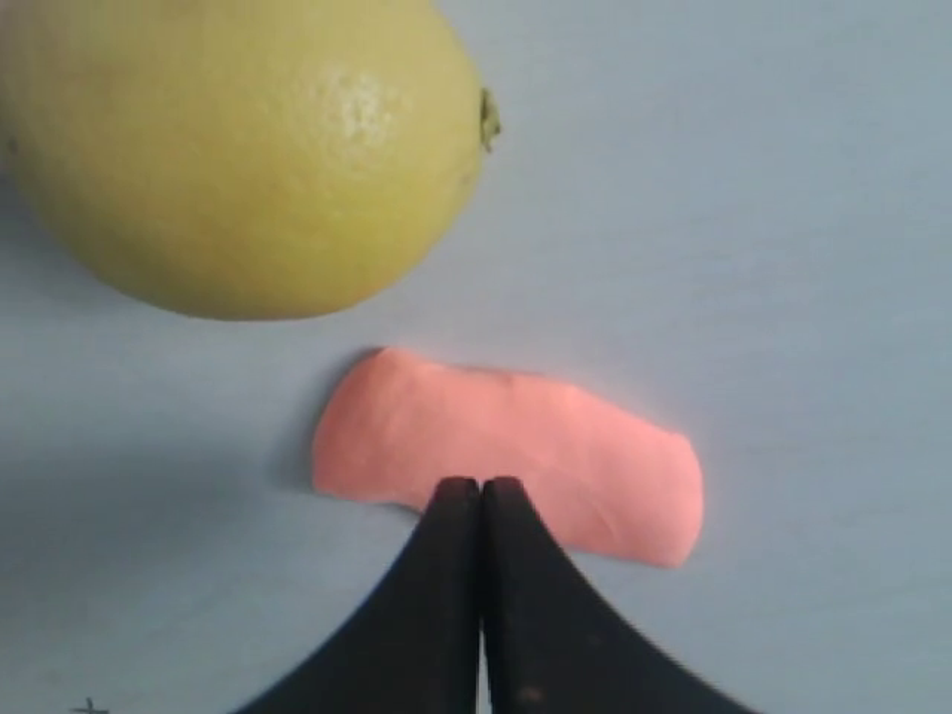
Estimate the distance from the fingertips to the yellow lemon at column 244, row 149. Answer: 70 millimeters in a straight line.
